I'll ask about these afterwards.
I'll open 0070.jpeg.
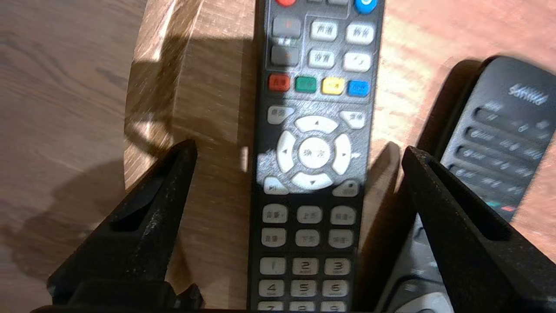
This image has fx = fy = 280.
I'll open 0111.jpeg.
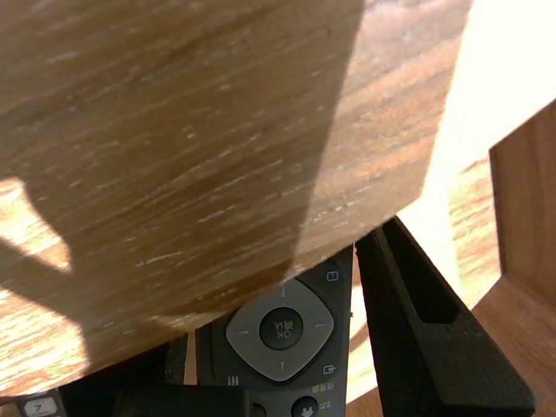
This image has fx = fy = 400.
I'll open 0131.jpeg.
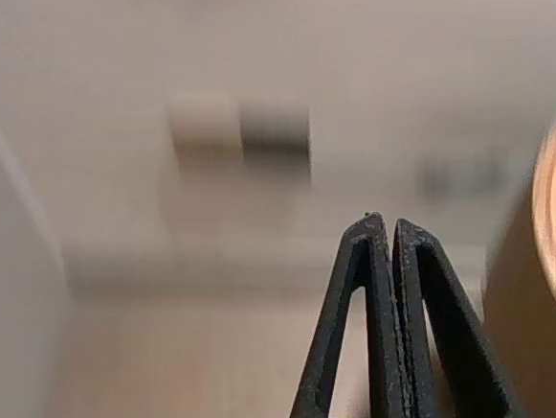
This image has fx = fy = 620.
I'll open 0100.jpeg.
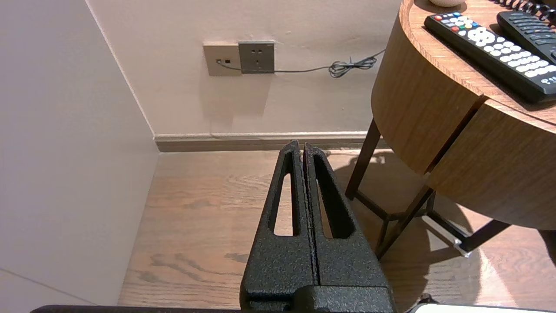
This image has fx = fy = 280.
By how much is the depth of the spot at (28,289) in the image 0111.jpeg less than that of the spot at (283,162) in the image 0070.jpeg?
6.1 centimeters.
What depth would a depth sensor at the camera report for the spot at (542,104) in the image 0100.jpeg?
About 29.0 centimeters.
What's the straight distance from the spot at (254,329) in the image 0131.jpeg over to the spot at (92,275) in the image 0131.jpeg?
About 32.7 centimeters.
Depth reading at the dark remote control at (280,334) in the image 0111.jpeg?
About 8.6 centimeters.
